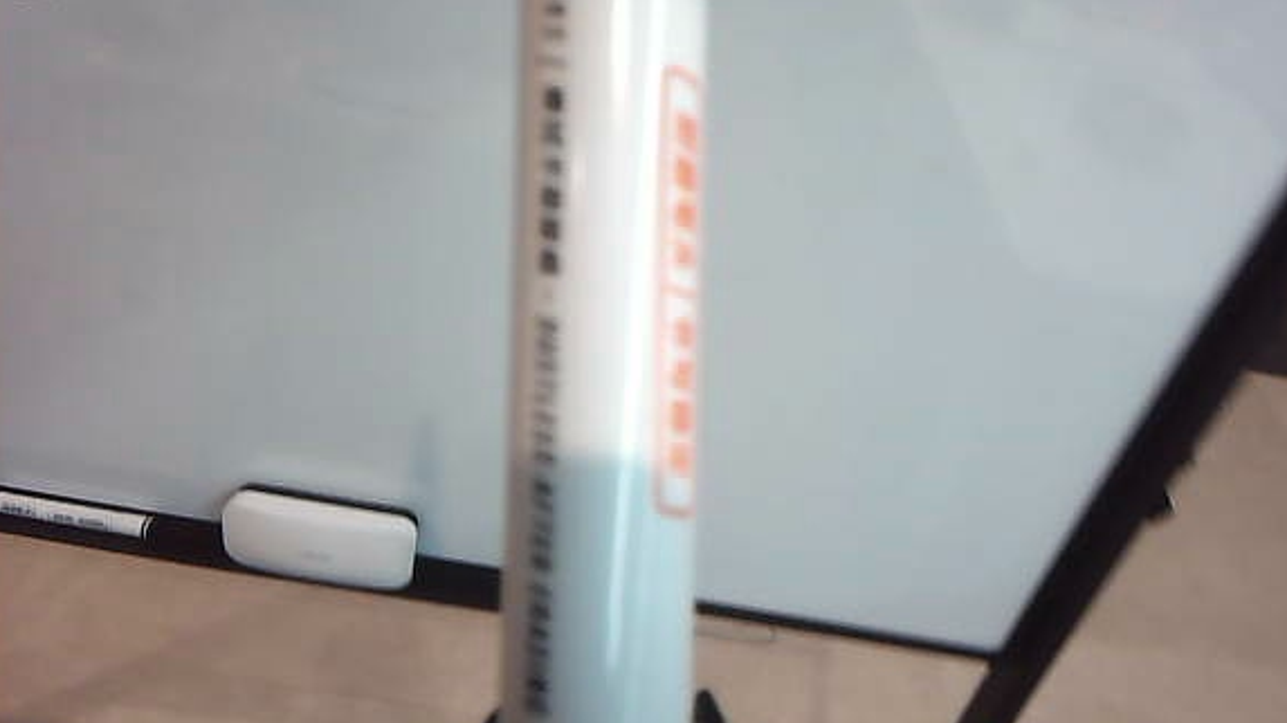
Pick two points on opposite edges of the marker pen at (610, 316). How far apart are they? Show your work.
Physical size ≈ 1.5 cm
Opposite edges: (515, 314), (697, 319)
Size in pixels = sqrt((697 - 515)^2 + (319 - 314)^2) = 182 px
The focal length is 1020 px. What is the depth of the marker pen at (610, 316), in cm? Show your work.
Distance from the camera = focal length * physical size / size in pixels = 1020 * 1.5 / 182 = 8.4 cm
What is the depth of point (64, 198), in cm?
59.0
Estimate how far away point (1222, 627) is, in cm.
175.1
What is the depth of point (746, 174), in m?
0.557
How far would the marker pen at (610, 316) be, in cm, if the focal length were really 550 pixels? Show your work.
Distance from the camera = focal length * physical size / size in pixels = 550 * 1.5 / 182 = 4.5 cm
